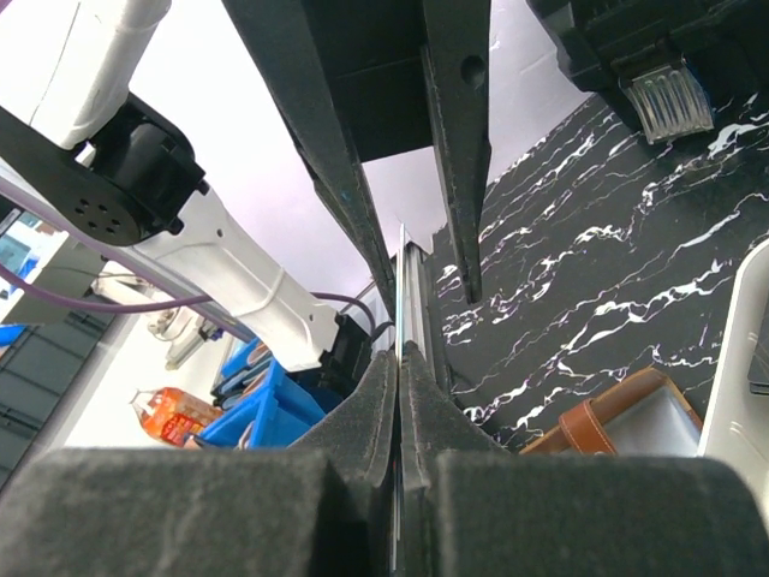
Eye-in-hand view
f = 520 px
I need to know whether the card holder at column 590, row 432 is less than 8.7cm from the hand's fingertips.
nope
Along the approach axis only, how far from the fingertips to the white tray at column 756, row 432?
3.9cm
Identify whether the white tray is left or right of the gripper in the image.
right
